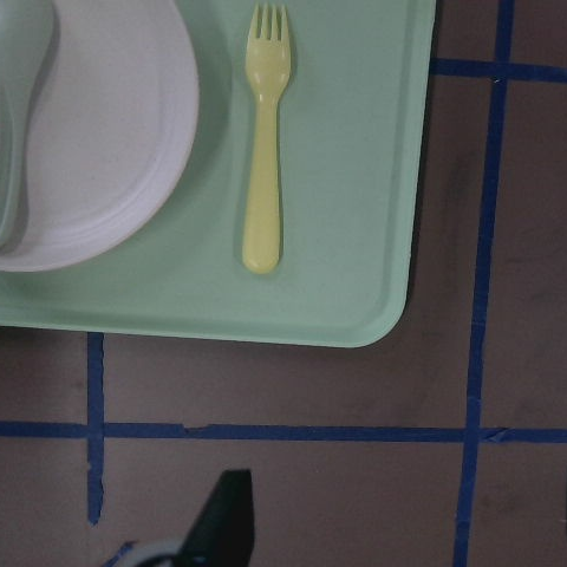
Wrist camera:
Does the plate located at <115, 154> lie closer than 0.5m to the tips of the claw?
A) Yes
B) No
A
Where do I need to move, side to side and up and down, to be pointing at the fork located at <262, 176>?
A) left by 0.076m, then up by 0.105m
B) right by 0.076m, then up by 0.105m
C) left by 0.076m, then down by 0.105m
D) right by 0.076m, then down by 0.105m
A
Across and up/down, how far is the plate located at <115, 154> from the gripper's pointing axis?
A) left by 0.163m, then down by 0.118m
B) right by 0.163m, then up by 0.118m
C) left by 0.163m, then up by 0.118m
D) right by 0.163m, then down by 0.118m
C
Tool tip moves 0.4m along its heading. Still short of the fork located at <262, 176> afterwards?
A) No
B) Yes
A
